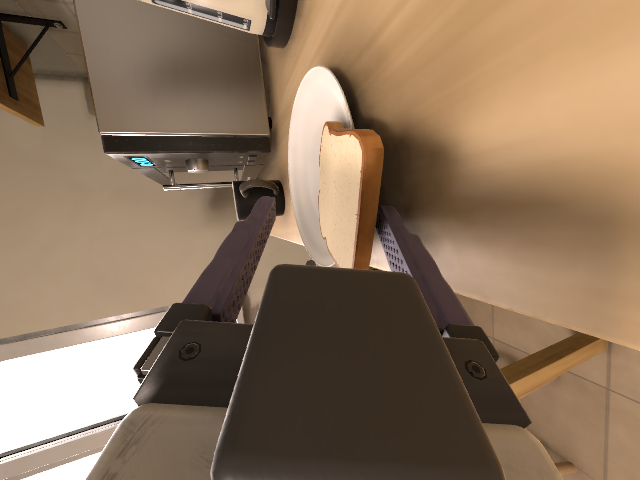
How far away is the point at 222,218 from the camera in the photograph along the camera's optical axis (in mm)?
1008

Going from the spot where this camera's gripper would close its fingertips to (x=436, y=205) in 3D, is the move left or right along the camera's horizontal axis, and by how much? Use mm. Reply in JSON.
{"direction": "right", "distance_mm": 61}

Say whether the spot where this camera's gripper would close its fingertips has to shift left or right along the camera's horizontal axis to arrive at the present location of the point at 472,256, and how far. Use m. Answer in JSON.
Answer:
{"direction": "right", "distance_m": 0.071}

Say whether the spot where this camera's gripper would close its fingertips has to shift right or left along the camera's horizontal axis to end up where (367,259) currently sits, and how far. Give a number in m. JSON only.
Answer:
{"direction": "right", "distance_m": 0.028}

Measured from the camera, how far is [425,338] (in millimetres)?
38

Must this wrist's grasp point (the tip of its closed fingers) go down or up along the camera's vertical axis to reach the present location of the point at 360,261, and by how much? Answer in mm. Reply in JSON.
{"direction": "down", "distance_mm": 34}

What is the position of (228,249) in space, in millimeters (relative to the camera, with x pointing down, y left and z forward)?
(4, 41, 107)

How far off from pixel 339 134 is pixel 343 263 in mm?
90

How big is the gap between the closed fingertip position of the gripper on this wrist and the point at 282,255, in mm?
961

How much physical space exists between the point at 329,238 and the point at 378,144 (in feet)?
0.305

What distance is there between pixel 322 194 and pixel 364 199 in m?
0.100

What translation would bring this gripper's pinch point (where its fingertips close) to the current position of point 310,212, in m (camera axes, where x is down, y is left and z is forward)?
(-0.017, 0.017, 0.153)

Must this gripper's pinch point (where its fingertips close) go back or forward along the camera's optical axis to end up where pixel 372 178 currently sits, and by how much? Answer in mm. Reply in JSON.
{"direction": "back", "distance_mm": 26}

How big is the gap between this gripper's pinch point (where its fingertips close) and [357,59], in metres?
0.126

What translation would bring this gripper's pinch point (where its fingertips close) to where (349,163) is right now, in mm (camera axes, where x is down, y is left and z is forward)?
(-29, -14, -16)

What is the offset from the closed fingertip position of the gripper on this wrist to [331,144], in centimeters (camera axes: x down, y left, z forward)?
(-5.5, -0.4, 1.9)

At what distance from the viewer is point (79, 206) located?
2.768 feet

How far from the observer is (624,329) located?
0.074 meters

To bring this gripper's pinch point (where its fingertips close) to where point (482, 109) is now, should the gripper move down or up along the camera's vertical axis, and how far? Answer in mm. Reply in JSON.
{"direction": "up", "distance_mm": 38}

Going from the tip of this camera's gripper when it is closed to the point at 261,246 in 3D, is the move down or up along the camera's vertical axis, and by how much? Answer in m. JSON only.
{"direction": "down", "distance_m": 0.023}
